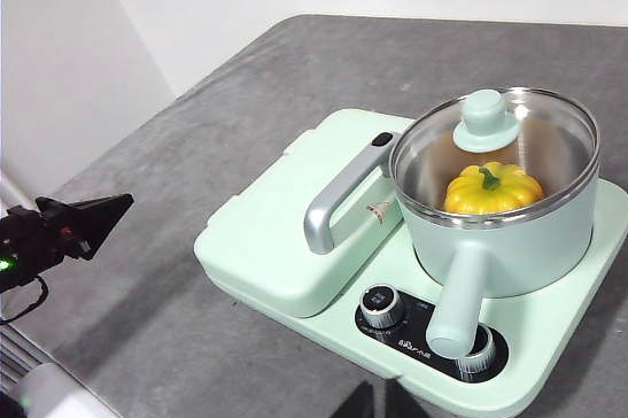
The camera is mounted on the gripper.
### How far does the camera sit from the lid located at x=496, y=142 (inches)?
It's about 14.8 in away.

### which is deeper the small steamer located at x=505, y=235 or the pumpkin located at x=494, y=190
The pumpkin, it's more distant.

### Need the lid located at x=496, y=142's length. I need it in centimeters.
close to 15.2 cm

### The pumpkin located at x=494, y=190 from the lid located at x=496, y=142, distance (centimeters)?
Somewhere around 5.2 cm.

